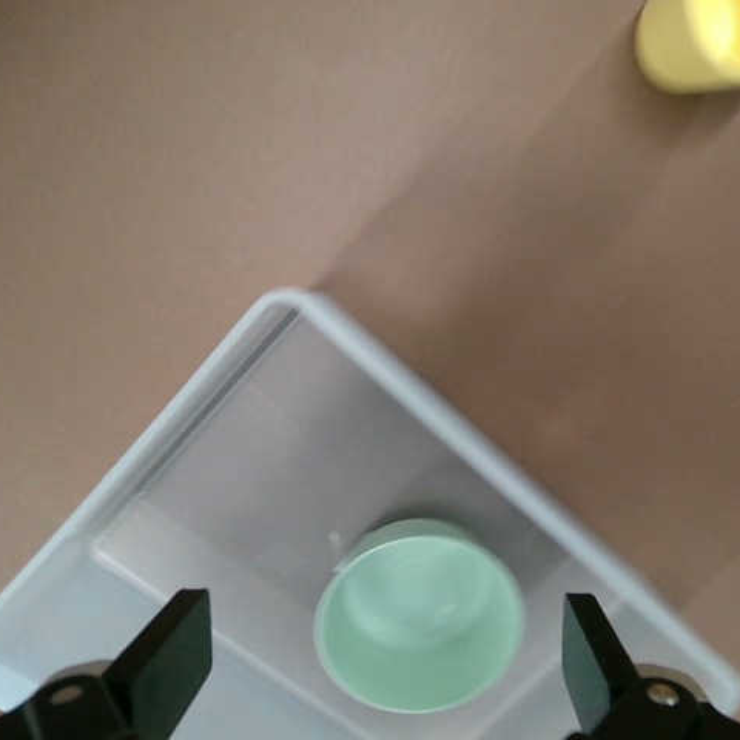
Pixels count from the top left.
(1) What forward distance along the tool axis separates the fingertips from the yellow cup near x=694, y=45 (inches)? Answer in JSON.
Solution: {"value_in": 4.9}
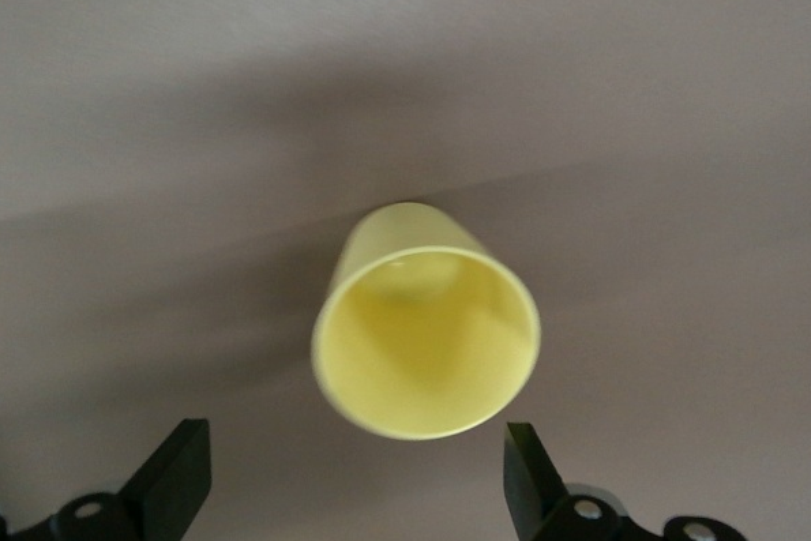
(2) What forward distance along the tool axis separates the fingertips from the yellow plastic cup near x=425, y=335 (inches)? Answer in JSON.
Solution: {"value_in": 3.2}
